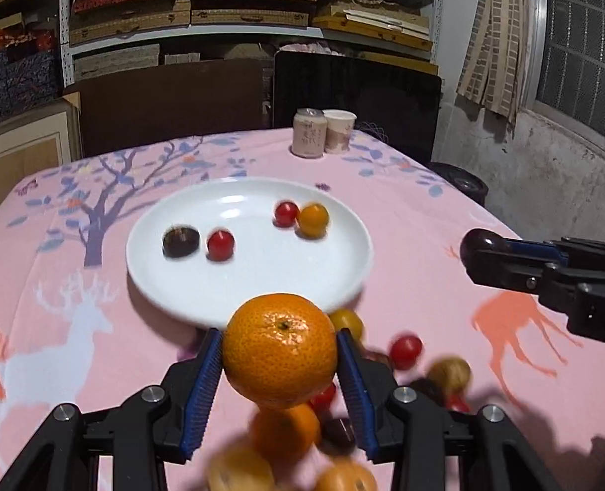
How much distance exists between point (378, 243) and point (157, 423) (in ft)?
1.16

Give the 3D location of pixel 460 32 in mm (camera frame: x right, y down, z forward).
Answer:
(948, -1244, 1285)

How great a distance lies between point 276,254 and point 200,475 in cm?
23.4

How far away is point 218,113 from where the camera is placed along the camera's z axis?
4.095 feet

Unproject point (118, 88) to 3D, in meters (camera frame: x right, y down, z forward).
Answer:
(-0.761, -0.683, 1.003)

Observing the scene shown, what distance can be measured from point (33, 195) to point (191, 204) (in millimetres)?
355

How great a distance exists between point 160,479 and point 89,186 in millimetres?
533

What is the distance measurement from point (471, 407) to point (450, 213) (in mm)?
338

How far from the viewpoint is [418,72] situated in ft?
4.59

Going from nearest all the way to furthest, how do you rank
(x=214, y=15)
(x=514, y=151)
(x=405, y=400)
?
(x=405, y=400)
(x=214, y=15)
(x=514, y=151)

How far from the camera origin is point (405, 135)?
1.60 m

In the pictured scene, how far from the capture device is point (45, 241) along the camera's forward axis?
1.001 ft

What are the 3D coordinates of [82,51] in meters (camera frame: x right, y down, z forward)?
(-0.900, -0.849, 0.850)

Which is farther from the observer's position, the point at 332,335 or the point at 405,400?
the point at 332,335

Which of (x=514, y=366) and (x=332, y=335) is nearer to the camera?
(x=332, y=335)

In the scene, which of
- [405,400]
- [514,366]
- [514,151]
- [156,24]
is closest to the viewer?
[405,400]

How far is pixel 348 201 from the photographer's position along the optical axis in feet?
1.53

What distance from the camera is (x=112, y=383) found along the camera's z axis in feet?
0.62

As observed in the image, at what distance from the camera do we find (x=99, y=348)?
0.21 meters

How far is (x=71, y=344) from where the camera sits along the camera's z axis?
0.674 feet

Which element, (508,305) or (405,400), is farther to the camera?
(508,305)

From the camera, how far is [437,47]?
1.48m

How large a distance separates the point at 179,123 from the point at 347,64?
0.82 meters
